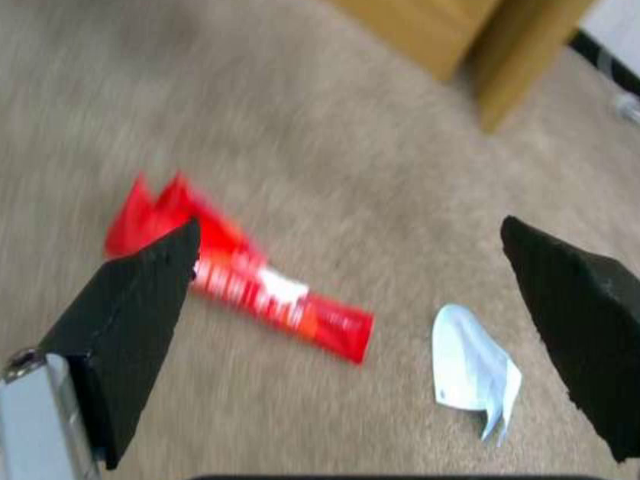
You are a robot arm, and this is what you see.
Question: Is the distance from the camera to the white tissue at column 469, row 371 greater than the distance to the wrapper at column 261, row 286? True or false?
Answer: true

